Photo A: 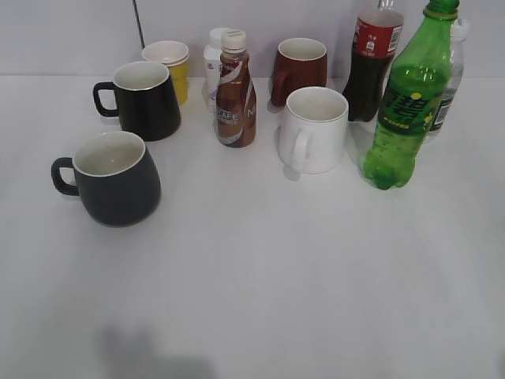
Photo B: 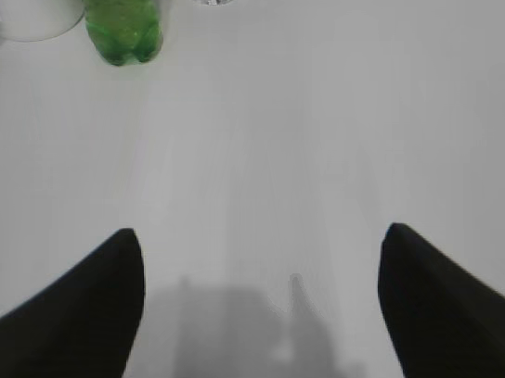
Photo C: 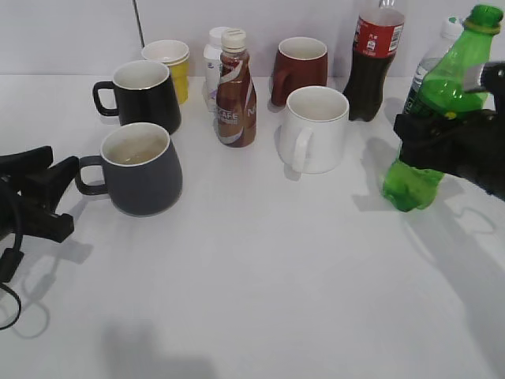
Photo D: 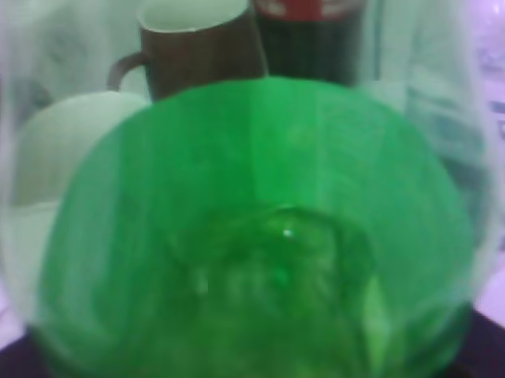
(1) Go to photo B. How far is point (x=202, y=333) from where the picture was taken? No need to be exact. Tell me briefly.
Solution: The camera depth at point (x=202, y=333) is 0.27m.
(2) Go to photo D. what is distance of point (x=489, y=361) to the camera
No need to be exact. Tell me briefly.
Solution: In camera coordinates, point (x=489, y=361) has a depth of 0.06m.
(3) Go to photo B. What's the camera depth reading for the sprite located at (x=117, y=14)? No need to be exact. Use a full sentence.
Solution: The estimated depth of the sprite located at (x=117, y=14) from the camera is 0.35m.
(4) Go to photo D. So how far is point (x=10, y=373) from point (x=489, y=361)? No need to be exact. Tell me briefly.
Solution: Between point (x=10, y=373) and point (x=489, y=361), the distance is 0.07m.
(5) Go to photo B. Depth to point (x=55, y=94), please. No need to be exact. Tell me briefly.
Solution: The image puts point (x=55, y=94) at a depth of 0.37m.
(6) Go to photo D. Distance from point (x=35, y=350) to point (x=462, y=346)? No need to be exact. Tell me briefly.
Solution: Point (x=462, y=346) and point (x=35, y=350) are 0.06m apart.
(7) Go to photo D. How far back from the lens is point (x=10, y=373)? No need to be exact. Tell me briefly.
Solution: Along the camera's viewing axis, point (x=10, y=373) is 0.07m out.
